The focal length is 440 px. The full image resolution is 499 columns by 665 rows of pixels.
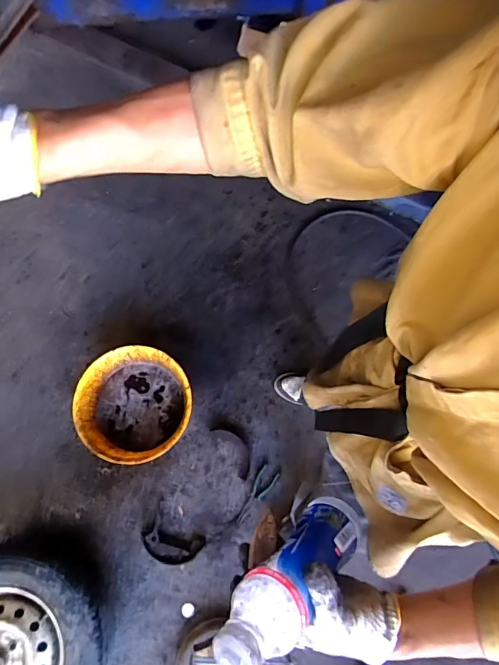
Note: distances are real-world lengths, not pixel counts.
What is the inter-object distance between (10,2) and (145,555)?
4.522ft

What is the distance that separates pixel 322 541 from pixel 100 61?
1968mm

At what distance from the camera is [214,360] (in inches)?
61.51

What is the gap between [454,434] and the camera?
1.124ft

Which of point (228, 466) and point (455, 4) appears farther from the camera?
point (228, 466)

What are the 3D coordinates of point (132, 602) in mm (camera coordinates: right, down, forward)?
(-351, 813, 1325)

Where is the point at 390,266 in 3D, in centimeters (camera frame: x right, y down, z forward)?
(51.0, -23.9, 159.0)

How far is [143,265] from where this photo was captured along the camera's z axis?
1605mm

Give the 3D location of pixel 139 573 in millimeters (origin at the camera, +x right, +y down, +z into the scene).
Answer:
(-340, 743, 1353)

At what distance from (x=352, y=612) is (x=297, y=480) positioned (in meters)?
1.028

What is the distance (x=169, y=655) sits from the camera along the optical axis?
1.303 metres

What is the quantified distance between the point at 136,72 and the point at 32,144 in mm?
1818

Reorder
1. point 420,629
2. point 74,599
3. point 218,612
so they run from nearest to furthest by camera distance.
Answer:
point 420,629
point 74,599
point 218,612

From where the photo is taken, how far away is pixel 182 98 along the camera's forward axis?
34.3 centimetres

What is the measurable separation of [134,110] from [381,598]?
500mm

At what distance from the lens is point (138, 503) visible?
55.01 inches

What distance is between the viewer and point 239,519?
1386 mm

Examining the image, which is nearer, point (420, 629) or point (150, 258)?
point (420, 629)

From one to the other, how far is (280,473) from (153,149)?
1.229 metres

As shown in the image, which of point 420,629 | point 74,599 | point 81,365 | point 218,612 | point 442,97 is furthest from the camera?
point 81,365

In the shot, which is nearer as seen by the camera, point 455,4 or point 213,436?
point 455,4

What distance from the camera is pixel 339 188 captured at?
1.222 feet

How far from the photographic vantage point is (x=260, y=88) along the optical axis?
33.6 cm
